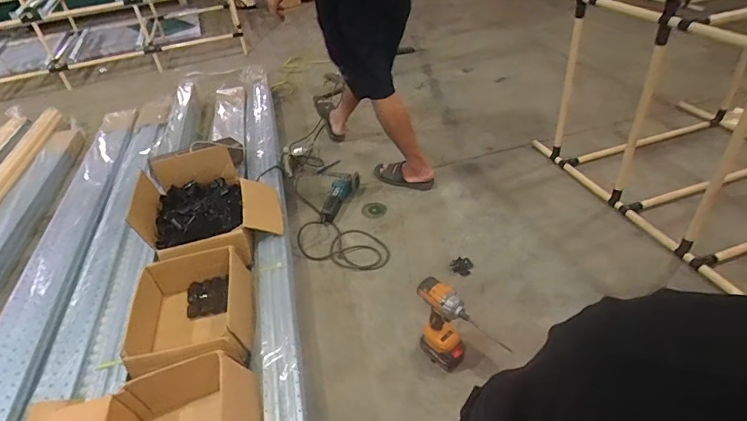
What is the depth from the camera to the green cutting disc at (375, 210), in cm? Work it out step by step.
Edges: (361, 211), (387, 209)
Actual span parallel to the image plane ≈ 10.5 cm
Span in pixels = √((387 - 361)² + (211 - 209)²) = 26 px
Focal length ≈ 430 px
Depth = focal length · actual span / span in pixels = 430 · 10.5 / 26 = 173.7 cm
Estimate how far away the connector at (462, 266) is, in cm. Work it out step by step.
Edges: (449, 265), (473, 265)
Actual span parallel to the image plane ≈ 8.5 cm
Span in pixels = 473 - 449 = 24 px
Depth = focal length · actual span / span in pixels = 430 · 8.5 / 24 = 152.3 cm
